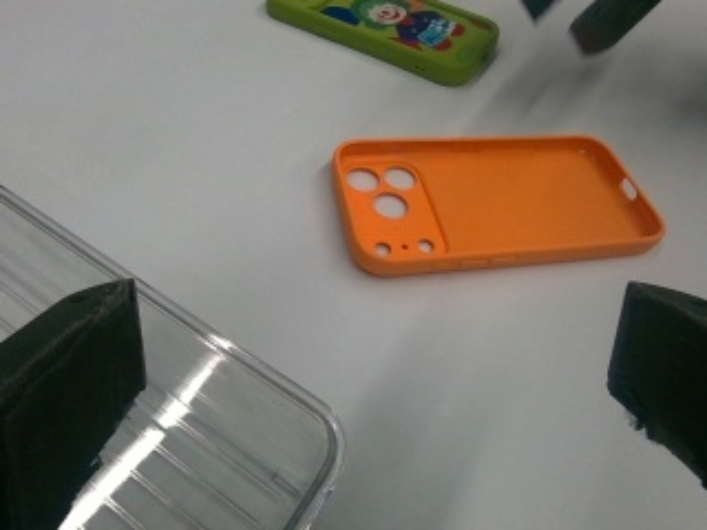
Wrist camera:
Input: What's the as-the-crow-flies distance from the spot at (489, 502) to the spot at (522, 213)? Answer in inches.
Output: Approx. 5.4 inches.
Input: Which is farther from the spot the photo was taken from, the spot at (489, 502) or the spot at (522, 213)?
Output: The spot at (522, 213).
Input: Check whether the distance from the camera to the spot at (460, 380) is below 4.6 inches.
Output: No.
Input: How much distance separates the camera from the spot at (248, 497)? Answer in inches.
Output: Approx. 5.9 inches.
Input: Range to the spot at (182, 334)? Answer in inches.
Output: Approx. 7.0 inches.
